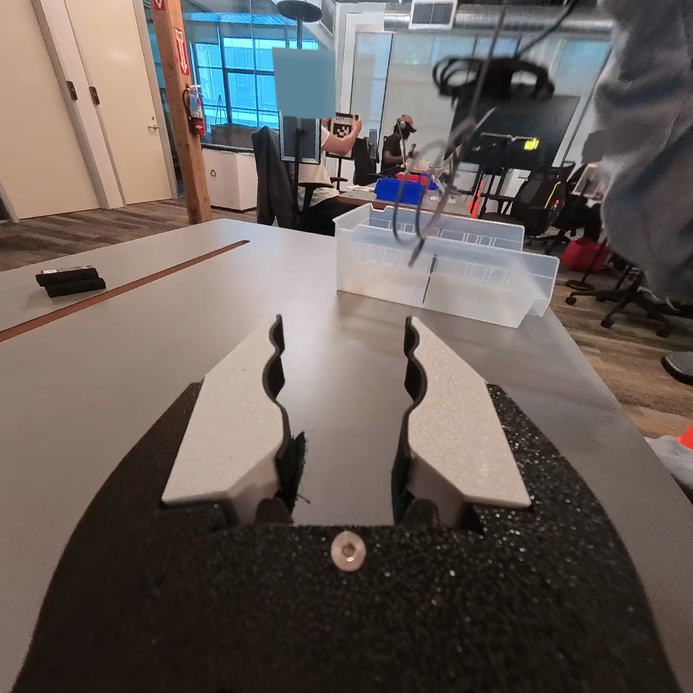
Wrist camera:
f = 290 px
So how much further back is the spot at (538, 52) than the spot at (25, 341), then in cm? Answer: 422.4 centimetres
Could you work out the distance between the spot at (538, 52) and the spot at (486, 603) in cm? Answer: 697.2 centimetres
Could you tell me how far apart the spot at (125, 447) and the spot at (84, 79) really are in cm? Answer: 479.9 centimetres
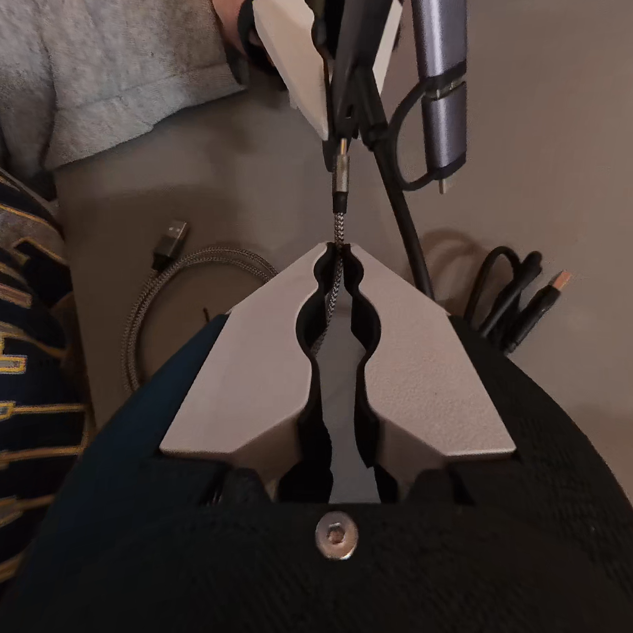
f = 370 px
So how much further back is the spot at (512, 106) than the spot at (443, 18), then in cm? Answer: 15.4 centimetres
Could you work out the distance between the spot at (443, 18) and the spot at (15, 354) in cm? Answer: 23.3 centimetres
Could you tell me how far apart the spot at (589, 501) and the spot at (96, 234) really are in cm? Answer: 28.4 centimetres
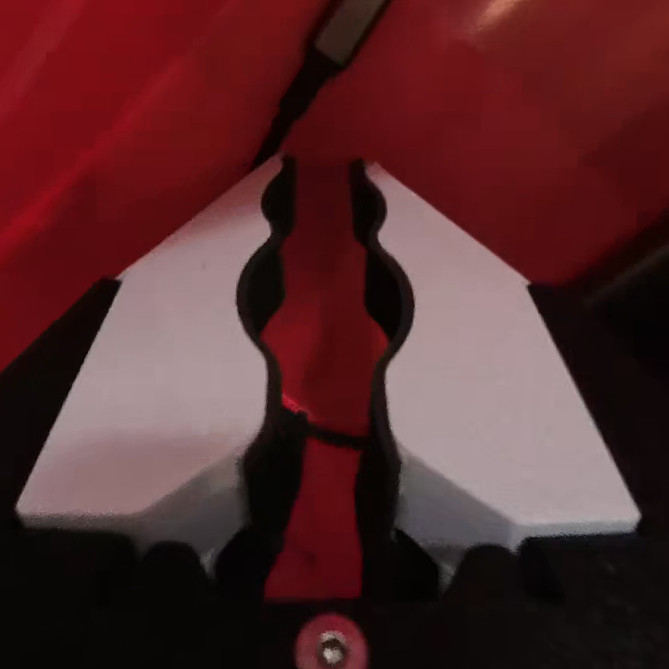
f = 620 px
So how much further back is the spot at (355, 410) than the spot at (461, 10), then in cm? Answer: 8.6 centimetres
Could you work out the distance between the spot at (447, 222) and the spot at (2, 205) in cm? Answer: 8.1 centimetres
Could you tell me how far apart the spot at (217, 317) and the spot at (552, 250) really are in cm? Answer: 10.9 centimetres
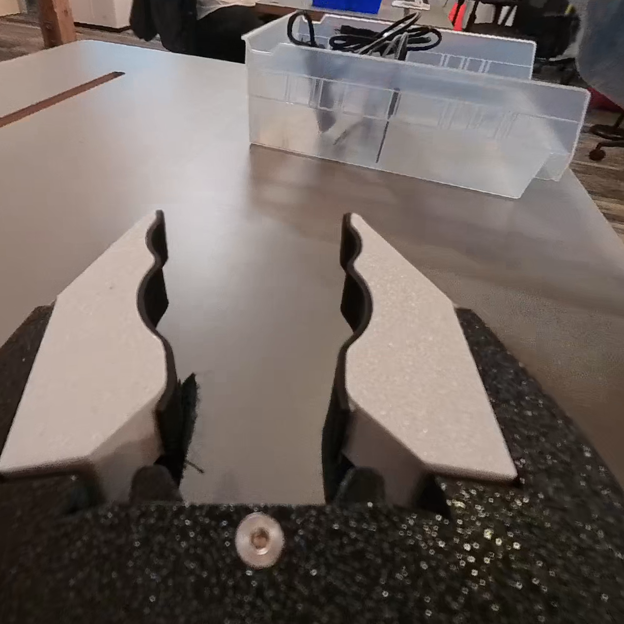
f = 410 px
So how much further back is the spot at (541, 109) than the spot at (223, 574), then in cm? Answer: 28.1 centimetres
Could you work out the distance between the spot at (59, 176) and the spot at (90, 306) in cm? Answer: 30.5 centimetres
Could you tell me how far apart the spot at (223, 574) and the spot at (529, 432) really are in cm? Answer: 5.2 centimetres
